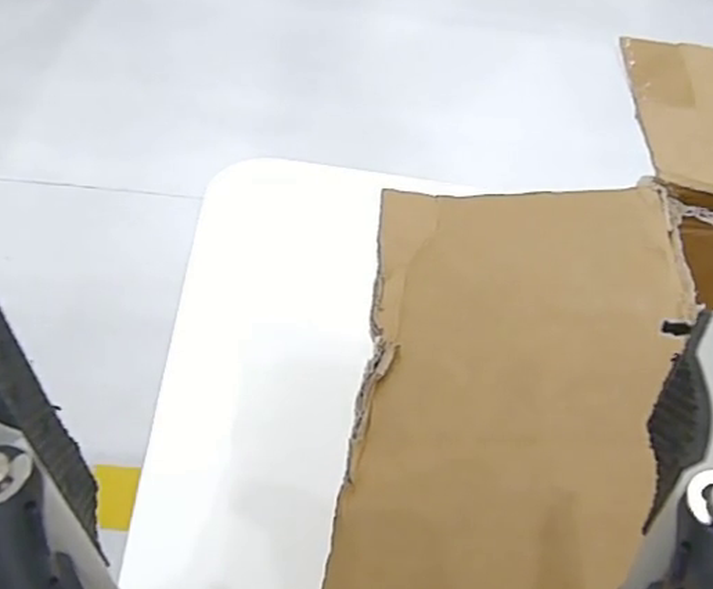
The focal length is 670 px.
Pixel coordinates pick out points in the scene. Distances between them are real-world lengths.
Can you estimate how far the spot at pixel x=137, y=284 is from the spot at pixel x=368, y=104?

The vector from the spot at pixel x=368, y=104 to the spot at pixel x=137, y=284 has a length of 30.6 inches.

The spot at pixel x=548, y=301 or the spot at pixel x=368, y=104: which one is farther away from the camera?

Of the spot at pixel x=548, y=301 and the spot at pixel x=368, y=104, the one with the larger depth is the spot at pixel x=368, y=104.

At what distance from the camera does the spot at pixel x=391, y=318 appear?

The spot at pixel x=391, y=318 is at a depth of 10.2 inches.

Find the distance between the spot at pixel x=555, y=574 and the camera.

The distance from the camera to the spot at pixel x=555, y=574 comes out to 7.6 inches.

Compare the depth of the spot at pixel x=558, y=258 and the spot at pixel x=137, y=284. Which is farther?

Of the pair the spot at pixel x=558, y=258 and the spot at pixel x=137, y=284, the one farther out is the spot at pixel x=137, y=284.

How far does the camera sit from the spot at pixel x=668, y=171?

In camera coordinates, the spot at pixel x=668, y=171 has a depth of 11.4 inches.

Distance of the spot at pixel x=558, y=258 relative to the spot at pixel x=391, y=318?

From the spot at pixel x=391, y=318 to the spot at pixel x=558, y=258 it is 2.8 inches.

